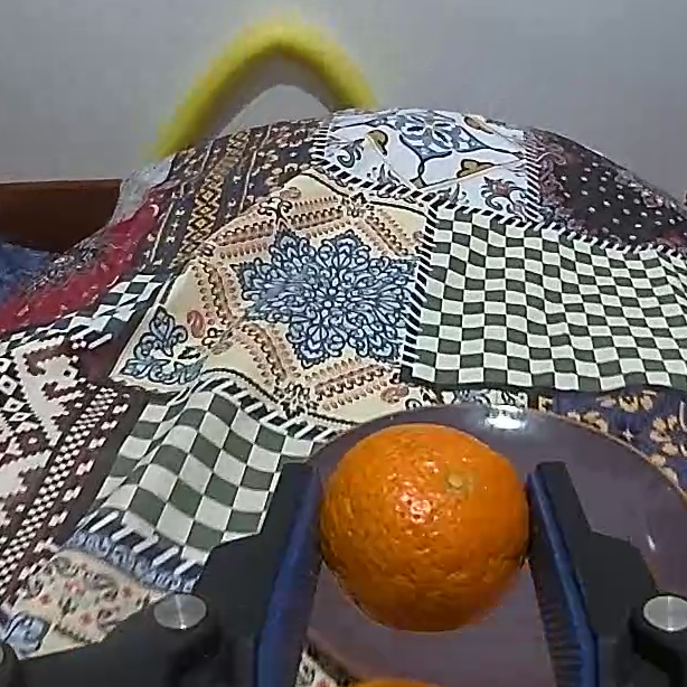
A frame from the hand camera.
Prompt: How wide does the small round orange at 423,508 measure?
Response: Approx. 3.4 cm.

